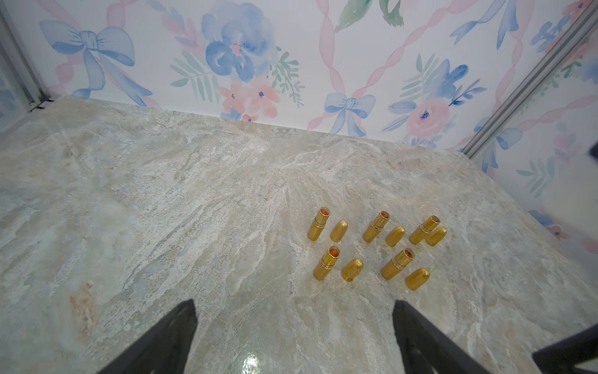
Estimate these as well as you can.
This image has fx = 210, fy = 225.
Compute the distance from the fingertips to the gold lipstick located at 383,217. A rough figure will do. Use a full sentence.
The gap between the jaw tips and the gold lipstick located at 383,217 is about 27cm.
